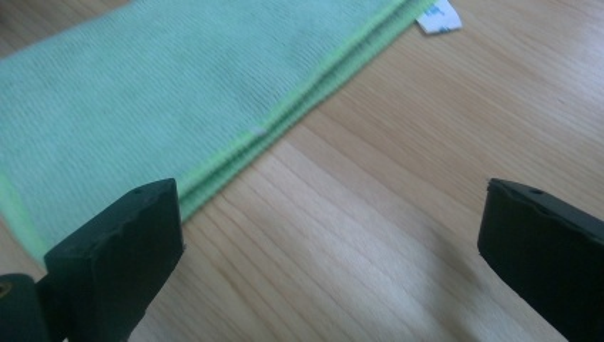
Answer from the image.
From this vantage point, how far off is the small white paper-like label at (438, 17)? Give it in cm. About 16.2 cm.
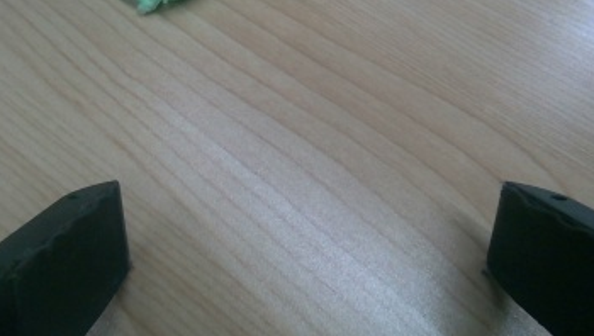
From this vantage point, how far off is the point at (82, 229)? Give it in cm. About 6.5 cm.
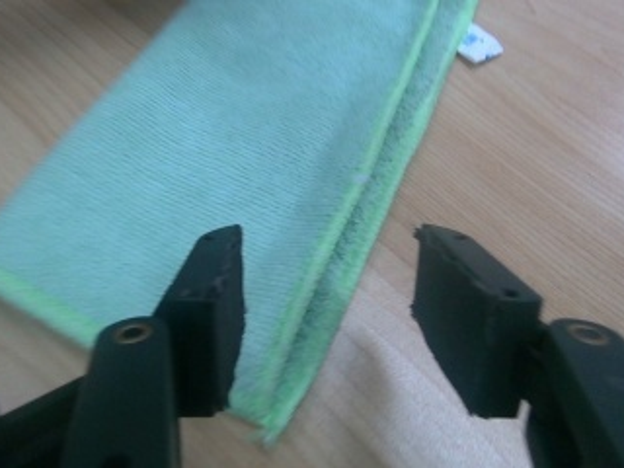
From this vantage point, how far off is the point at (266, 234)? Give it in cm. About 15.8 cm.
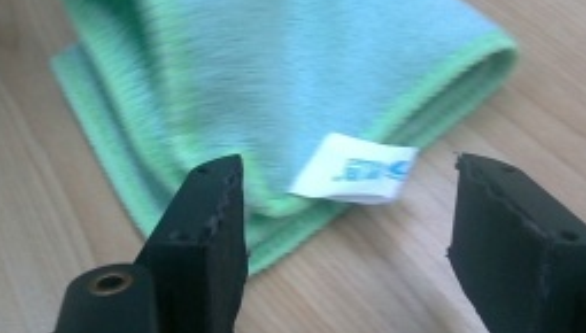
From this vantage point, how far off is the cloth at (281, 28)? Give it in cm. About 16.3 cm.
